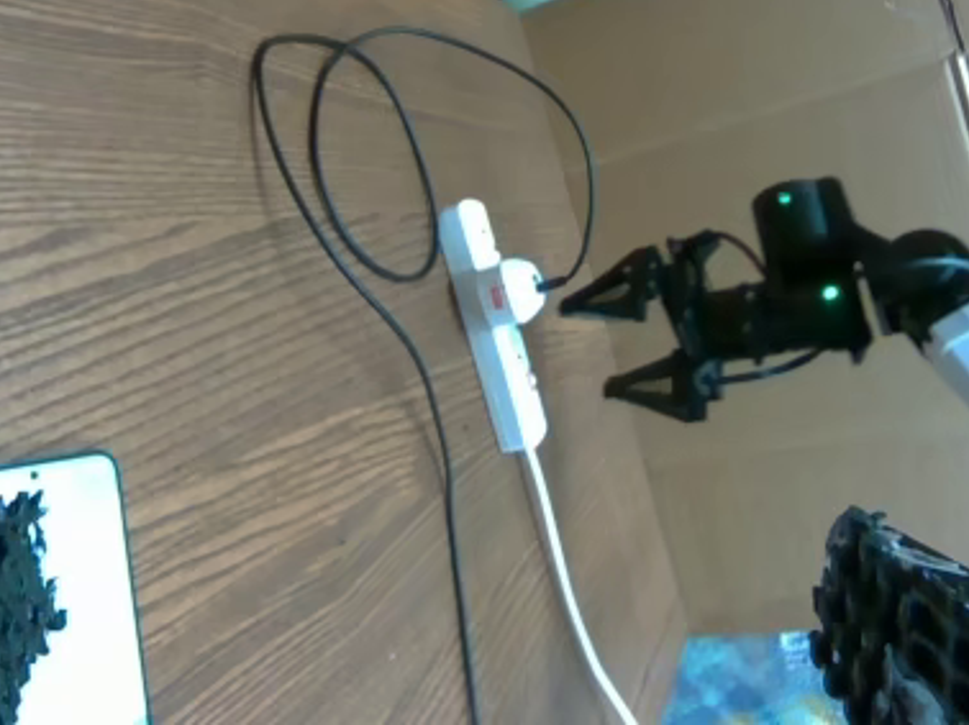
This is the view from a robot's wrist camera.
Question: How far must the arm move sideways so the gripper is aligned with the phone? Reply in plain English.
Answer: Roughly 5.3 inches to the left.

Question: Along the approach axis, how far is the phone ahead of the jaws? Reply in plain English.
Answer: 6.5 inches or so.

